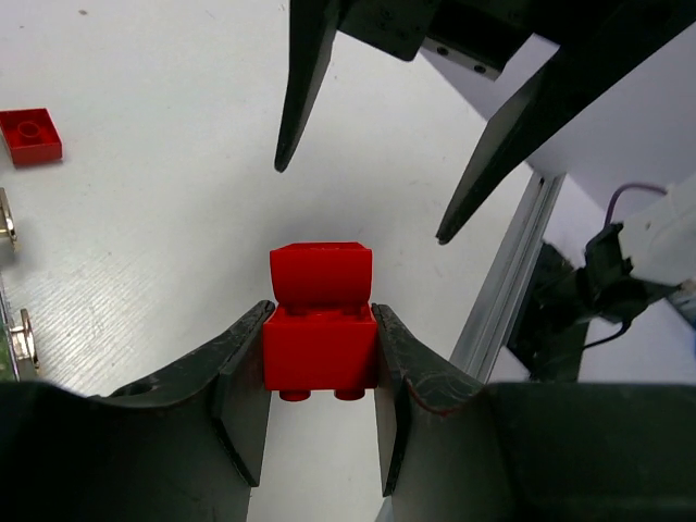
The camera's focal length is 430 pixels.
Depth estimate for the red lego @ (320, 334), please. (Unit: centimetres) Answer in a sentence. The depth of the red lego @ (320, 334) is 11.9 cm.
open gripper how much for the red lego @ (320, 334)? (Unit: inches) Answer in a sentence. The width of the red lego @ (320, 334) is 1.2 in.
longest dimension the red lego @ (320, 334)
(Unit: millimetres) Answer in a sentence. The overall length of the red lego @ (320, 334) works out to 44 mm.
